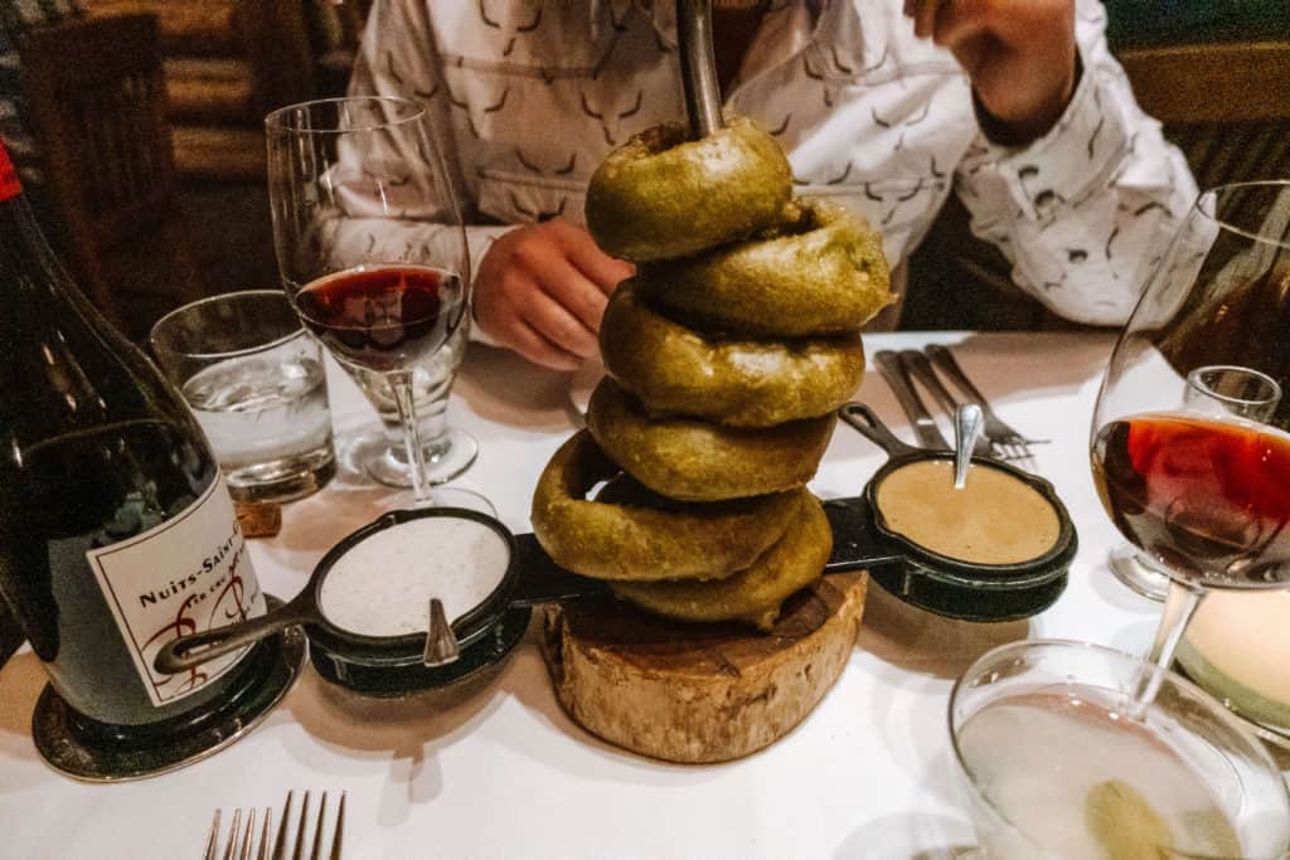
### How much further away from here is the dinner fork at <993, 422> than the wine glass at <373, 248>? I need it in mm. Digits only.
111

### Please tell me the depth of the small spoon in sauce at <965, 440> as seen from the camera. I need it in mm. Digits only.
564

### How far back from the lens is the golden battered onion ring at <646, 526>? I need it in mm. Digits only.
455

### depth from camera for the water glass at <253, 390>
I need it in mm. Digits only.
629

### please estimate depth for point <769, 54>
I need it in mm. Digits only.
836

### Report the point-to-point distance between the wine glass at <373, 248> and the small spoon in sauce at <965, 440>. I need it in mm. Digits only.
306

